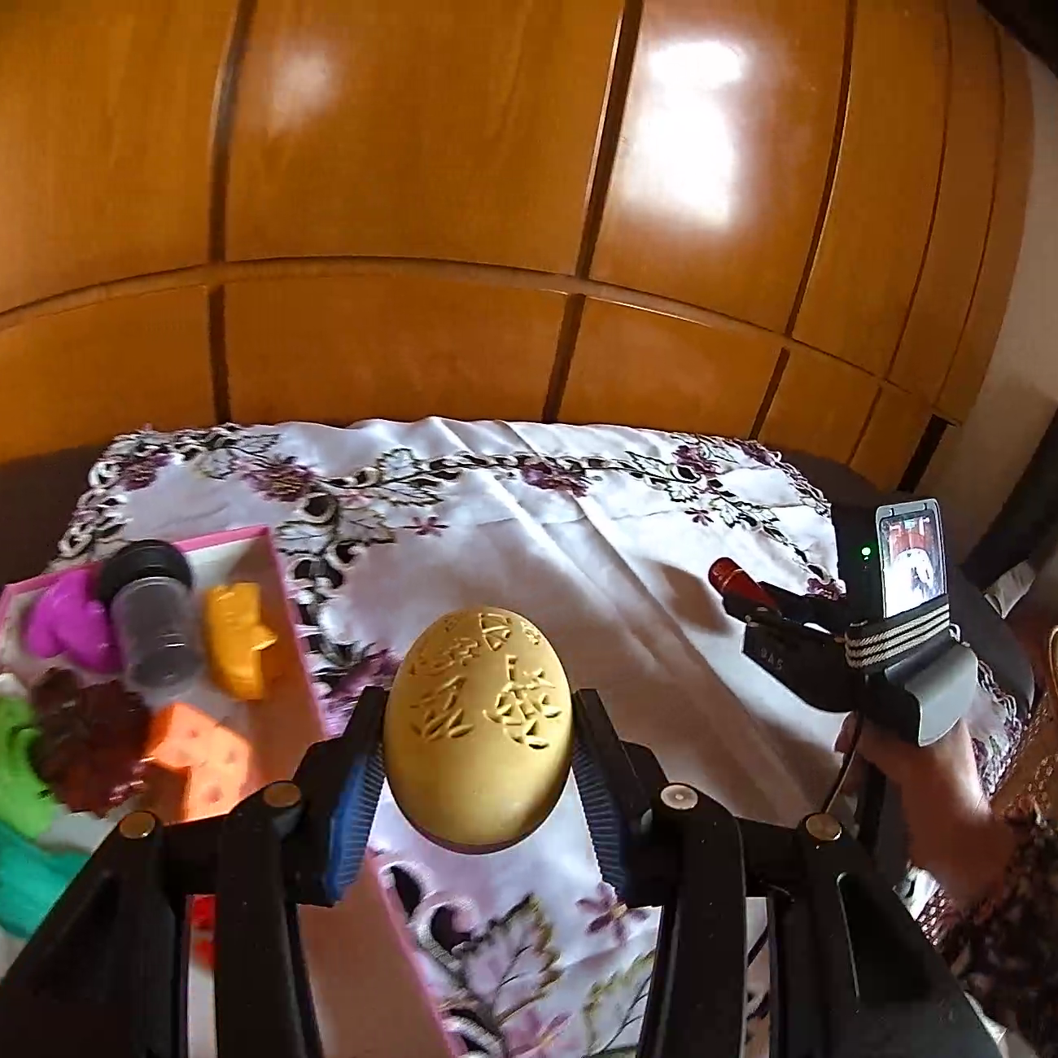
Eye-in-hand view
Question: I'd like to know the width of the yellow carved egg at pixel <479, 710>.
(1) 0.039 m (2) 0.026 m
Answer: 1

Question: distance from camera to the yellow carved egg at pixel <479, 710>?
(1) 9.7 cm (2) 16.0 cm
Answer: 1

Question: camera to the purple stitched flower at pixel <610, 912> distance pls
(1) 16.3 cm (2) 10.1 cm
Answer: 1

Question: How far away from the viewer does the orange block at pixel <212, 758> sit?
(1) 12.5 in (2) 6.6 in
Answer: 2

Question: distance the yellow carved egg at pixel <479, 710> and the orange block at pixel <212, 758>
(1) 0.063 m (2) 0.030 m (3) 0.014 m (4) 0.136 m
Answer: 4

